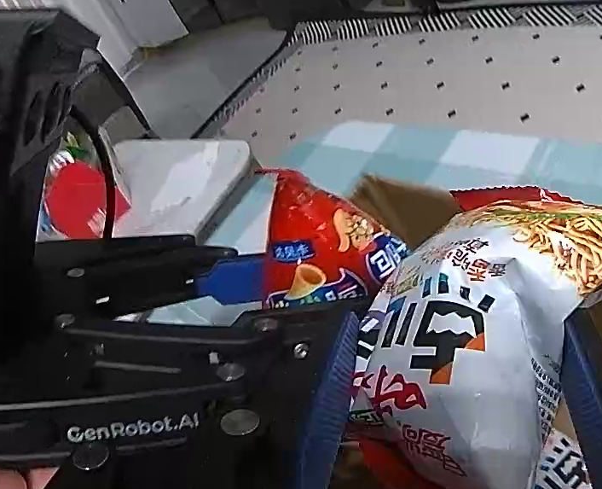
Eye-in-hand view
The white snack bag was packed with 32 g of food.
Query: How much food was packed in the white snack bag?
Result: It was packed with 32 g of food.
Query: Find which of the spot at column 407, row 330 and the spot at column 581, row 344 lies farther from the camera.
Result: The spot at column 407, row 330
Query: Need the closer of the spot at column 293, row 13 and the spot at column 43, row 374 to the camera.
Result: The spot at column 43, row 374
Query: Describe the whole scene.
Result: A black gripper marked GenRobot.AI reaches over a table with a pale blue and white checked cloth, its blue fingers on either side of a white snack bag. A red snack bag and part of a brown cardboard box are next to it. Behind are a pale surface on the left and a light floor covering with dark dots and a striped border.
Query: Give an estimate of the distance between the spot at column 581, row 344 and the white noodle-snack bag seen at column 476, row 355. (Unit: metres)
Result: 0.022m
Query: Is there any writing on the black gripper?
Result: Yes, there is light-coloured lettering on it.
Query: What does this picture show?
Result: A black gripper with blue fingers is around a mostly white snack bag, with a red snack bag beside it and a checked tablecloth behind.
